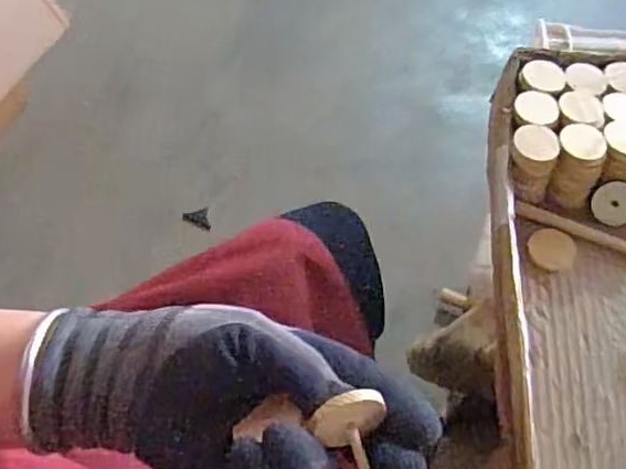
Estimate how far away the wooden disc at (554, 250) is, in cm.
50.8
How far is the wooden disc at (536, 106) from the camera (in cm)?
52.5
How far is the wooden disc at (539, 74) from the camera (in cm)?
54.6
